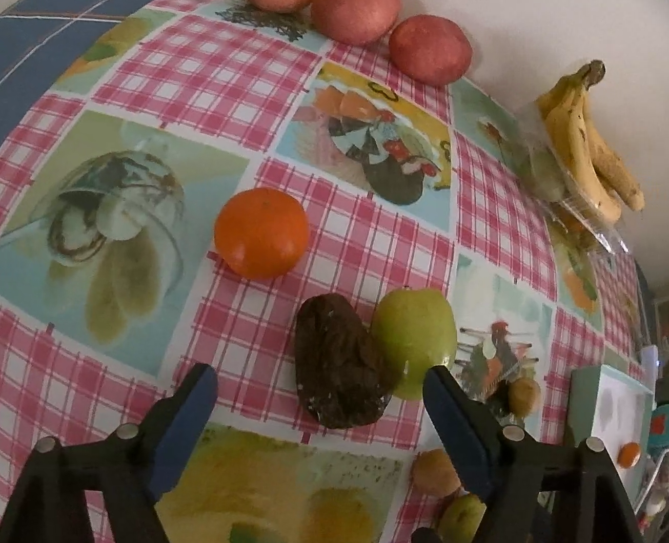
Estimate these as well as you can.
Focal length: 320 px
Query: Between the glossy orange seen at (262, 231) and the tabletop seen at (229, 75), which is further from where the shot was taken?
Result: That's the tabletop.
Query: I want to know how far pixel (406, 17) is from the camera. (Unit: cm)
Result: Roughly 25.5 centimetres from the viewpoint.
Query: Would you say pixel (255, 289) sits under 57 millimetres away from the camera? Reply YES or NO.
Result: NO
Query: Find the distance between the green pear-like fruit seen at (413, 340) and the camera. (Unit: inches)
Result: The green pear-like fruit seen at (413, 340) sits about 4.7 inches away.
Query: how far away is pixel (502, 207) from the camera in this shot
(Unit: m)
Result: About 0.222 metres from the camera.
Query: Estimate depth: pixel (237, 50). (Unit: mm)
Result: Approximately 175 millimetres.
